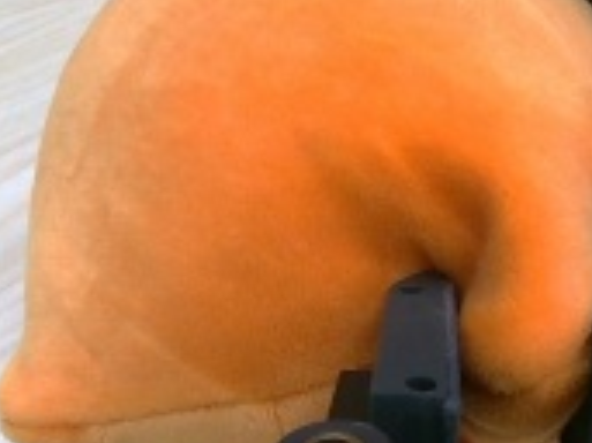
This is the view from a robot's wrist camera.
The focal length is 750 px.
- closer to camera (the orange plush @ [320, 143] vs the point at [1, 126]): The orange plush @ [320, 143].
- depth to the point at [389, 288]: 96 millimeters.
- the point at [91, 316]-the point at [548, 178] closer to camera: The point at [548, 178].
